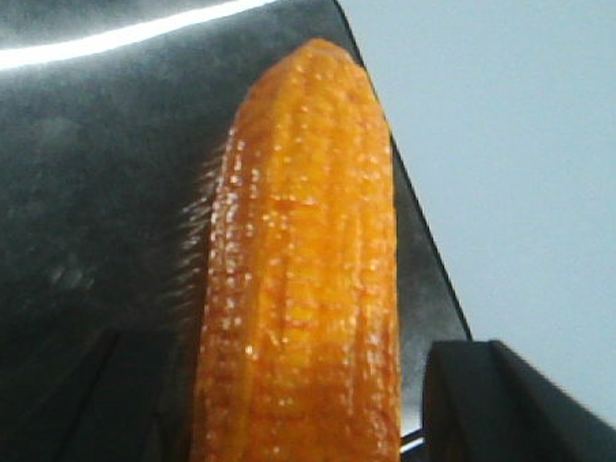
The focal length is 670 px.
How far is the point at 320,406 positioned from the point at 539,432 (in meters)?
0.046

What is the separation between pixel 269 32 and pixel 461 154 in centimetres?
9.2

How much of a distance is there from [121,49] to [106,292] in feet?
0.209

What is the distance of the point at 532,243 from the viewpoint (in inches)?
9.72

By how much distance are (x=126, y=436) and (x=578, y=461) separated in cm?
5.5

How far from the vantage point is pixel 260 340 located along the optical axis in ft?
0.412

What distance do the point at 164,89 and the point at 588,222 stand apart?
0.173 m

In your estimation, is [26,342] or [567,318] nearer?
[26,342]

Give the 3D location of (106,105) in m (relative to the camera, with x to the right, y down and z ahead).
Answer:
(-0.050, -0.031, 0.168)

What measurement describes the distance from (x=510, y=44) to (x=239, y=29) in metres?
0.134

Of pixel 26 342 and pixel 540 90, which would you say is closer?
pixel 26 342

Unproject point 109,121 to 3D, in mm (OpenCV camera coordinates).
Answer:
(-49, -27, 167)

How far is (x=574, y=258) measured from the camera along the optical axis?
9.93 inches

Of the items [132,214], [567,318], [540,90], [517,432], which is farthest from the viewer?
[540,90]

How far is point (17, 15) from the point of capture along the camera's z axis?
0.166m

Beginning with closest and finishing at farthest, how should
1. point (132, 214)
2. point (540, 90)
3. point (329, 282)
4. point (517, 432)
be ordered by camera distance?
point (517, 432) < point (329, 282) < point (132, 214) < point (540, 90)

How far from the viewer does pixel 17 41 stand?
16.4 cm

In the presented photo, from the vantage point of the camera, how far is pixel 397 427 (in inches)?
5.22

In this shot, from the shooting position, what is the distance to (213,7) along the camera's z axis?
18.7cm

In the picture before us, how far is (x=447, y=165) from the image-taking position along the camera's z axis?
0.243 m

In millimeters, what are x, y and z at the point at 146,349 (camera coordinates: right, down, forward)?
(-25, 19, 106)

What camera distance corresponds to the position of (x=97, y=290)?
0.155 metres

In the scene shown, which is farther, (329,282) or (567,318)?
(567,318)
